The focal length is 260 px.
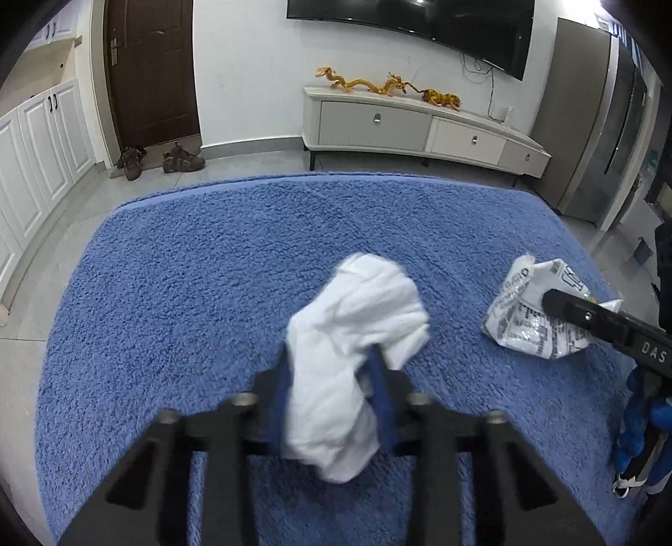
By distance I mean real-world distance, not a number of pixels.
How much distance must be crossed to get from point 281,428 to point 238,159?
5.021 feet

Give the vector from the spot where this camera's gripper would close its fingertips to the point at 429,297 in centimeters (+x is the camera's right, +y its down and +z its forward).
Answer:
(6.3, -2.6, 2.8)

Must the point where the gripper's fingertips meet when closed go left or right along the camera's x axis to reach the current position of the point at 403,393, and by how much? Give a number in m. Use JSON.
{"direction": "right", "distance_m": 0.025}

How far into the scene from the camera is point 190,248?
168 mm

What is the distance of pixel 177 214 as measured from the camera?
0.627 feet

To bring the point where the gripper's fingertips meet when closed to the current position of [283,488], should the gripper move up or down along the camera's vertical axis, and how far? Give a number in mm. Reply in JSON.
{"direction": "down", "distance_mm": 55}

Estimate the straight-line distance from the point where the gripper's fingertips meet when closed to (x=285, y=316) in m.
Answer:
0.032

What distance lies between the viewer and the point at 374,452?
0.297ft

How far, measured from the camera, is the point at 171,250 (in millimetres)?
164

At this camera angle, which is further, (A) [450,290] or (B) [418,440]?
(A) [450,290]

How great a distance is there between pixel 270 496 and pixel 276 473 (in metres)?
0.012

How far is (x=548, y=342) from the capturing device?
0.404 ft

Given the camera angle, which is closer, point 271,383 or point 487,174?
point 271,383

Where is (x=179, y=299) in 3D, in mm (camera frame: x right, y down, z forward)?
(-95, 10, 140)

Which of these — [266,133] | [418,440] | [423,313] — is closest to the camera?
[418,440]

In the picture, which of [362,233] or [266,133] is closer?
[362,233]

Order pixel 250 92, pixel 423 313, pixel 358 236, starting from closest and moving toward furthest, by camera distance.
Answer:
pixel 423 313, pixel 358 236, pixel 250 92

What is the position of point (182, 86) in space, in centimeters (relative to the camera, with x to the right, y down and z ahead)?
(-113.3, -148.8, 126.6)

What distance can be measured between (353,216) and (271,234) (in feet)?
0.225

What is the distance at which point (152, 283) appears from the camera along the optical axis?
145 mm

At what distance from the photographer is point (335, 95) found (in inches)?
36.70

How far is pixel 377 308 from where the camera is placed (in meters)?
0.123

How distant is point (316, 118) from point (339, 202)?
105.4 cm

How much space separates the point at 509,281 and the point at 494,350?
4.5cm

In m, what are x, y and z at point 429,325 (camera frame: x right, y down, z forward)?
(0.058, 0.025, 0.145)

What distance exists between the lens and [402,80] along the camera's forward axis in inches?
43.20

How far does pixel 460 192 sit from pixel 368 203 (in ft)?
0.437
